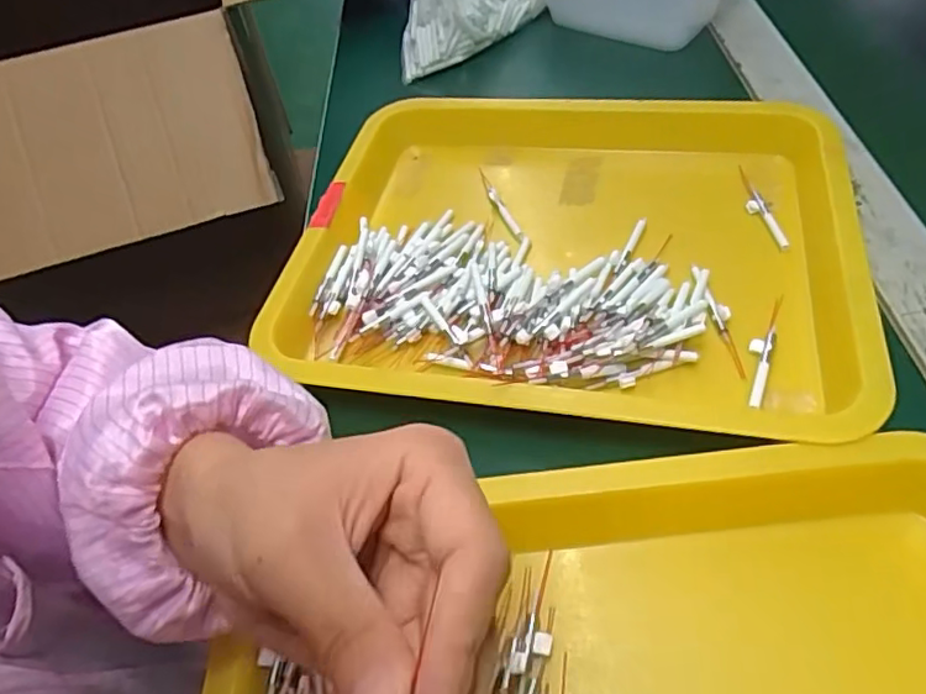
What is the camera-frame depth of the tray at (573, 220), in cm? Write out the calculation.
Opposite edges: (260, 309), (895, 378)
True span across the view ≈ 39.8 cm
Apparent span = √((895 − 260)² + (378 − 309)²) = 639 px
Focal length ≈ 690 px
Depth = focal length × true span ÷ apparent span = 690 × 39.8 ÷ 639 = 43.0 cm
